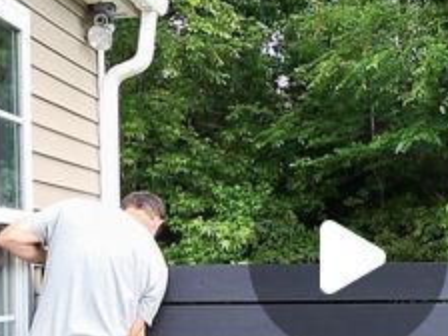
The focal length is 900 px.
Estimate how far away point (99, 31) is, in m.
4.371
